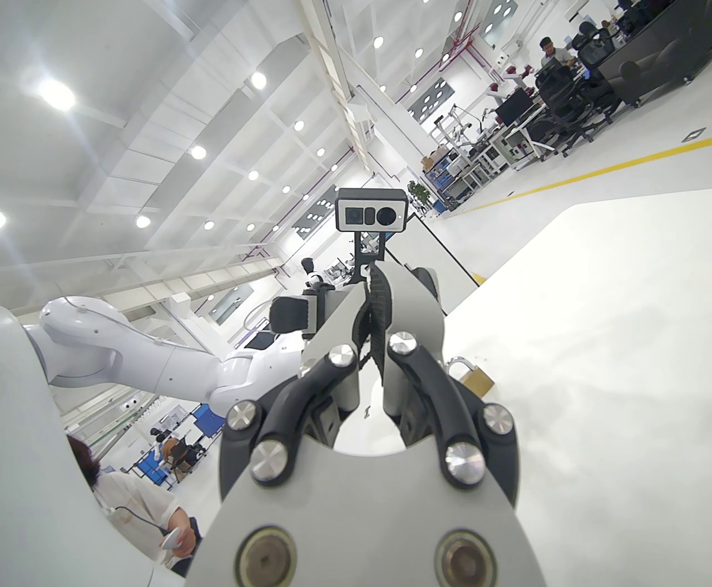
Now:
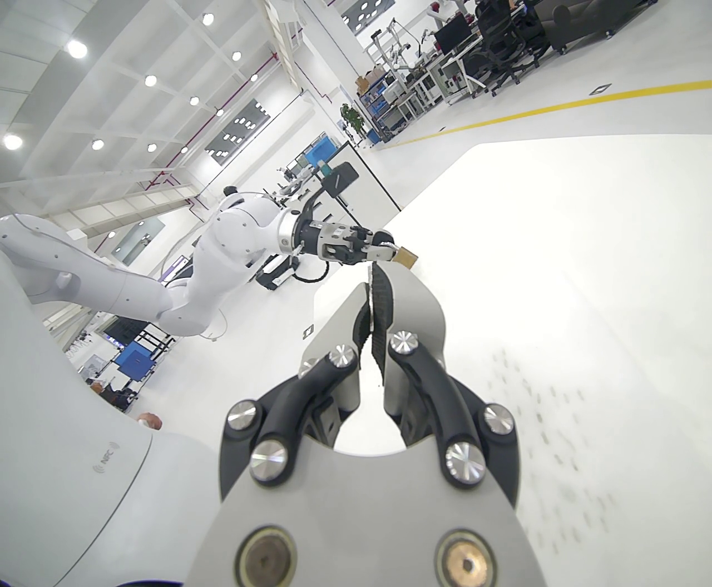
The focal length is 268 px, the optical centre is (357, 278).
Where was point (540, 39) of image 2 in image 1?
[609, 97]
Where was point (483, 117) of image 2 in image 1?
[559, 178]
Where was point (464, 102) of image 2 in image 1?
[532, 166]
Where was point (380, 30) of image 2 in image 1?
[442, 116]
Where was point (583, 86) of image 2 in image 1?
[668, 135]
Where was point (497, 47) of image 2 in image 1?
[563, 111]
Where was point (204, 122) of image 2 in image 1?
[293, 205]
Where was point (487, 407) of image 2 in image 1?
on the gripper
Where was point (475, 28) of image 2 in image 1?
[536, 98]
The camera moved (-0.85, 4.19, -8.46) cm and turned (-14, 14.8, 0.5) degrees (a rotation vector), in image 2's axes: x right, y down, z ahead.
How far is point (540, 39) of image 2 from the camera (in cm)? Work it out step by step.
In image 1: (609, 97)
Lens distortion: too large to triangulate
Depth ≈ 326.0 cm
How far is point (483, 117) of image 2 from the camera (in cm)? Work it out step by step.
In image 1: (559, 178)
Lens distortion: small
Without the rotation = (559, 178) rotated by (14, -14.8, -0.5) degrees = (482, 115)
Disparity in y = 115 - 117 = -2 px, too small to triangulate
Depth ≈ 338.1 cm
